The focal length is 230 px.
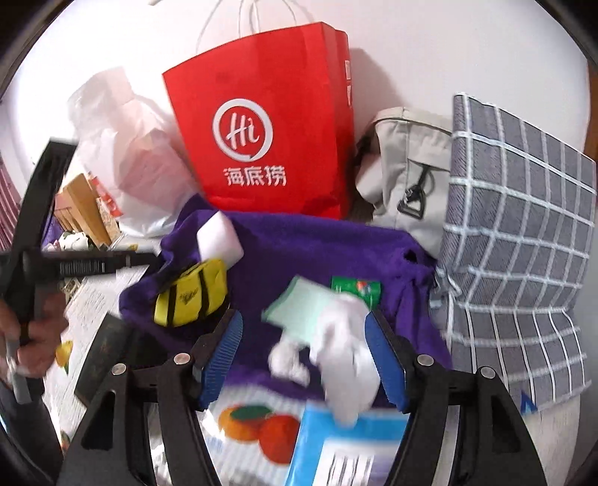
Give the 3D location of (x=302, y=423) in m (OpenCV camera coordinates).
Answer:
(-0.001, 0.110, 0.122)

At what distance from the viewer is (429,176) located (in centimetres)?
21.6

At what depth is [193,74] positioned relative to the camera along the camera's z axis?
0.641 ft

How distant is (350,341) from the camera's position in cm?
13.5

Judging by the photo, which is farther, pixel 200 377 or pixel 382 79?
pixel 382 79

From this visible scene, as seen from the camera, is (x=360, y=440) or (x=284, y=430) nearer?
(x=360, y=440)

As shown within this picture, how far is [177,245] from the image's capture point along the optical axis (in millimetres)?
309

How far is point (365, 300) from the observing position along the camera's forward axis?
0.236m

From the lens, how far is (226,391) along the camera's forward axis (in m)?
0.188

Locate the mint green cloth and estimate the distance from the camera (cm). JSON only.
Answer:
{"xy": [299, 312], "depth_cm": 22.1}

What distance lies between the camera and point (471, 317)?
0.188 meters

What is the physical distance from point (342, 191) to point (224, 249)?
0.162 m

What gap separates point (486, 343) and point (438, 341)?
6.8cm

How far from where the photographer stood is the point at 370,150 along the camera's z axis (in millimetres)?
280

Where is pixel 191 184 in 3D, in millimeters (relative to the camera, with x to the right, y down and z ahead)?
(-195, -122, 353)

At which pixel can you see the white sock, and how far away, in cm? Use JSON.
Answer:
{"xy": [344, 351], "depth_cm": 13.0}

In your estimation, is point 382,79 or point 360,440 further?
point 382,79

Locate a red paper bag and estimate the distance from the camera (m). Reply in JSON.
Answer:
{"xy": [269, 123], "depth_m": 0.229}

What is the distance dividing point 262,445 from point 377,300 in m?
0.186

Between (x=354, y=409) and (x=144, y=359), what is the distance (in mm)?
203
